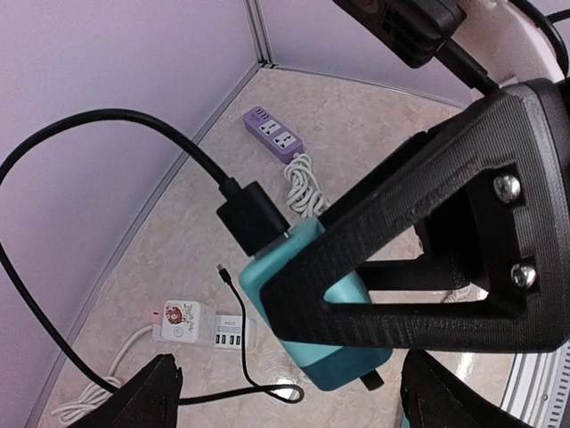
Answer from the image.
Sideways move to line up with the teal charger block at (331, 366), please. Answer in centimetres. No need to be exact. 1 cm right or so.
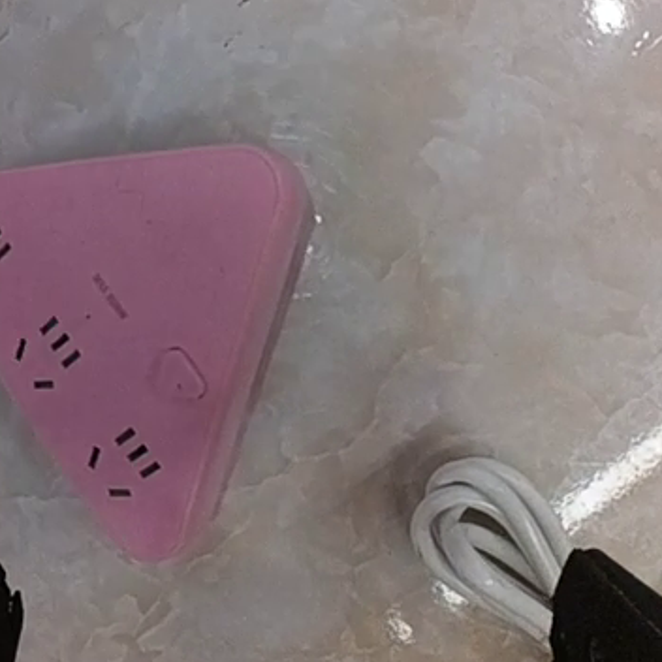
Sideways move to line up with the pink triangular power strip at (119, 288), please. Answer in centimetres. No need to be exact. 5 cm left or so.
